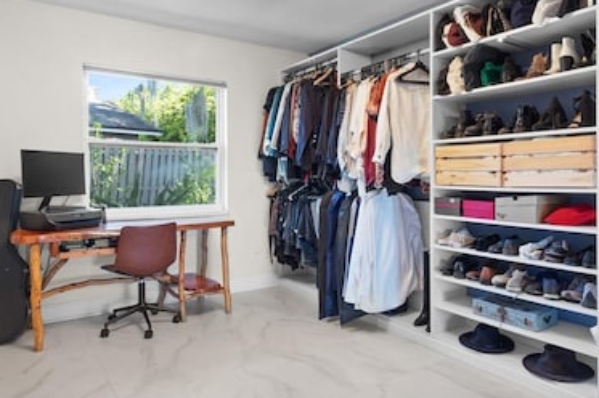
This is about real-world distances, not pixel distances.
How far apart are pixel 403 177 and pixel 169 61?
225 centimetres

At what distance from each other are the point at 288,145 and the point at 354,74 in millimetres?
811

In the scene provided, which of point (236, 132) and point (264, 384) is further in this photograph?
point (236, 132)

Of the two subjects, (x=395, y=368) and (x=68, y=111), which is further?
(x=68, y=111)

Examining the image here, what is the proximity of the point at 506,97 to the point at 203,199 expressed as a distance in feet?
8.90

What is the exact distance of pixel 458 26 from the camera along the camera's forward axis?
272cm

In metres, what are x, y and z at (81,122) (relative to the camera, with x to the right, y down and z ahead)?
(-1.68, -0.60, 3.53)

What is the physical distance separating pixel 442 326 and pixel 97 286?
254 cm

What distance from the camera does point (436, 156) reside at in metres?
2.89

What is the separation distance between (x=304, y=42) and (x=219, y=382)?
3.11 m

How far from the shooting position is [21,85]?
3307 mm

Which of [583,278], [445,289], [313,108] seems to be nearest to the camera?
[583,278]

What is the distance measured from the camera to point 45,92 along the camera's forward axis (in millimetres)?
3384

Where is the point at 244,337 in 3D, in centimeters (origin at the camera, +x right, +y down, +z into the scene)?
(-36, 92, 313)

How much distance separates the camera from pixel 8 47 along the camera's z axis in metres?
3.25

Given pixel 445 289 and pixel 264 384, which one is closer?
pixel 264 384

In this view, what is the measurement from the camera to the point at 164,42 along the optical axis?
3.83 meters

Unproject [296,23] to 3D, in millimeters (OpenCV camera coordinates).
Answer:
(-22, -1478, 3720)

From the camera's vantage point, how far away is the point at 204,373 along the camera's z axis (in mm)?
2602

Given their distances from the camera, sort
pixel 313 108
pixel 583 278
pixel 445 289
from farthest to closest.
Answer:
1. pixel 313 108
2. pixel 445 289
3. pixel 583 278

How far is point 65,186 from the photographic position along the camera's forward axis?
10.6 feet

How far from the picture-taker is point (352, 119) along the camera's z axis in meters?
3.23

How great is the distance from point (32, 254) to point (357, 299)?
2074 millimetres
